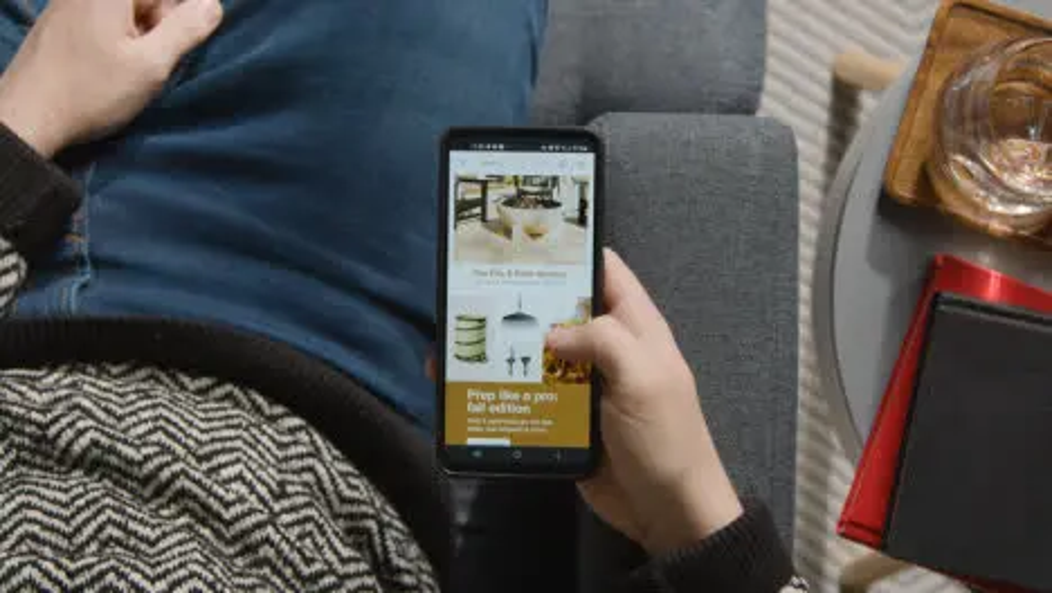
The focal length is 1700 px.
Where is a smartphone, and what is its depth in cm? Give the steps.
Pixel: (518, 299)
Endpoints: (513, 475), (518, 129)
Span in pixels = √((518 - 513)² + (475 - 129)²) = 346 px
Physical span ≈ 15.2 cm
Distance from the camera = focal length × physical span / span in pixels = 1700 × 15.2 / 346 = 74.7 cm
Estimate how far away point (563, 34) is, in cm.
89.1
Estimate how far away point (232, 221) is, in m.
0.771
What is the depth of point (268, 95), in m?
0.779
